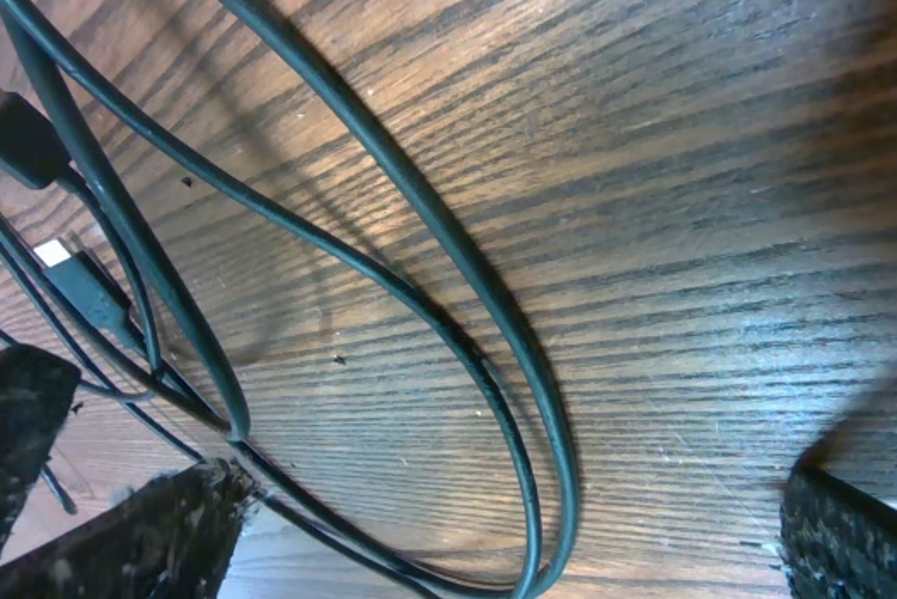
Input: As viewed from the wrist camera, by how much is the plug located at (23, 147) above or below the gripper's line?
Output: up: 0.047 m
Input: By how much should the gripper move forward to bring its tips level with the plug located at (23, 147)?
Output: around 0.060 m
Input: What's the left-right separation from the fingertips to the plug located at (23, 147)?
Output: left: 0.119 m
